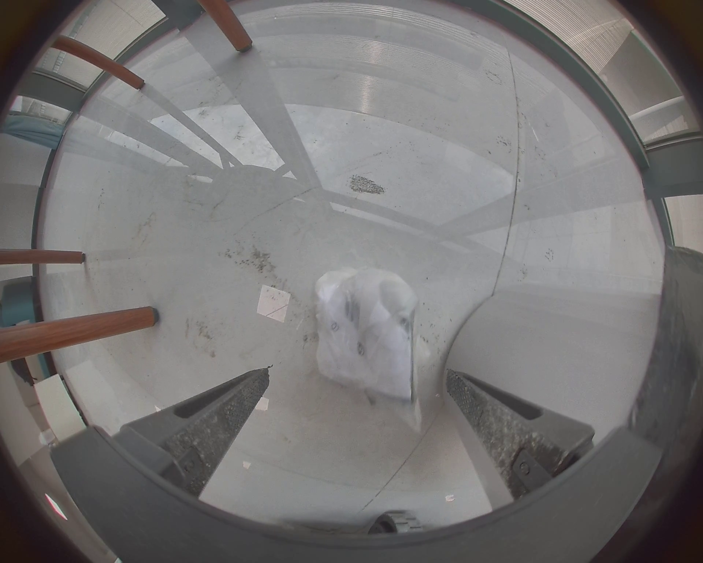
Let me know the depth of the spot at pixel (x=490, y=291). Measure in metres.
0.177 m
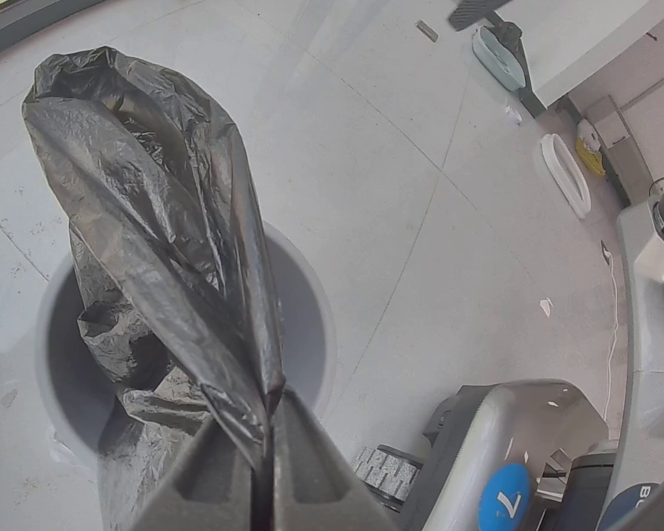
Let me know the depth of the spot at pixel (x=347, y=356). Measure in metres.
0.558 m
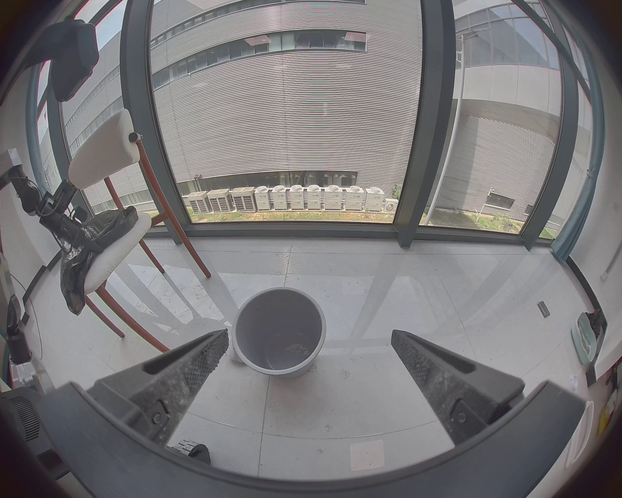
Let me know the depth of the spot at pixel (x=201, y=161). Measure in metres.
0.896 m
